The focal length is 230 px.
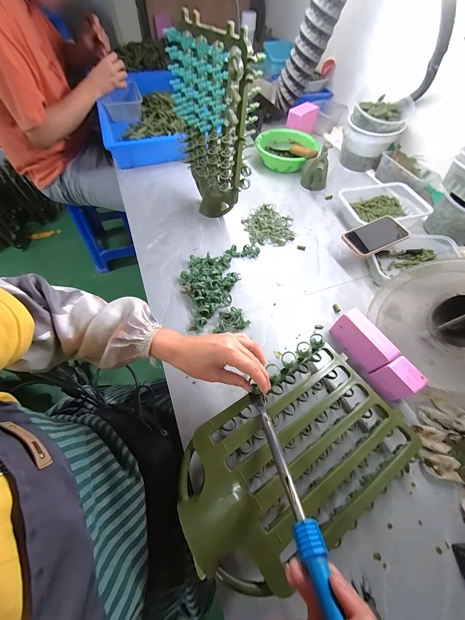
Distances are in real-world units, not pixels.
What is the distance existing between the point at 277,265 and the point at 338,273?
0.15 metres

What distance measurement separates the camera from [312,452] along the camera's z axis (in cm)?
31.3

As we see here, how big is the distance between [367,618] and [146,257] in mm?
627

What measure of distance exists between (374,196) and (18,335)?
0.89 m

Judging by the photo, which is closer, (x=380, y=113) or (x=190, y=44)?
(x=190, y=44)

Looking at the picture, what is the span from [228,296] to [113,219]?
5.051ft

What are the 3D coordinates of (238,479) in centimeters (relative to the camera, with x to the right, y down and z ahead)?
(0.8, 22.3, 28.9)

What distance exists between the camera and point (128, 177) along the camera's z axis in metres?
0.74

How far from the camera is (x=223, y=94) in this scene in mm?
433

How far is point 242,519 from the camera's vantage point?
0.26 metres

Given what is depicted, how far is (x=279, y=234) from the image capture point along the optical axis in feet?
2.06

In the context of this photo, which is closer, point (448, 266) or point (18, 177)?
point (448, 266)

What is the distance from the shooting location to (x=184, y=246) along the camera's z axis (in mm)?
595

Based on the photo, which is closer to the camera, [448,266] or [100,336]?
[100,336]

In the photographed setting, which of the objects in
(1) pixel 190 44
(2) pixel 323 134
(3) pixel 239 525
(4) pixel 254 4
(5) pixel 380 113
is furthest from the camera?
(4) pixel 254 4

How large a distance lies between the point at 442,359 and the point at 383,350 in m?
0.13

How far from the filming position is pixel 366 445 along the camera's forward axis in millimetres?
330

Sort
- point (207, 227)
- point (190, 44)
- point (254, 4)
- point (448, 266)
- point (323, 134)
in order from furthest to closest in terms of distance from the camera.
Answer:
1. point (254, 4)
2. point (323, 134)
3. point (207, 227)
4. point (190, 44)
5. point (448, 266)

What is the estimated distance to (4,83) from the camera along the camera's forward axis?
0.76 metres

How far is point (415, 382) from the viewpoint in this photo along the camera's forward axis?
0.37 meters

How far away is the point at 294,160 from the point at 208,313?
59.3cm

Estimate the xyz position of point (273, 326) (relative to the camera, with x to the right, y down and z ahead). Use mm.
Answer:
(87, 37, 486)

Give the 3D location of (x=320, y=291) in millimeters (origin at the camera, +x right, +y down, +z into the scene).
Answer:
(204, -40, 542)
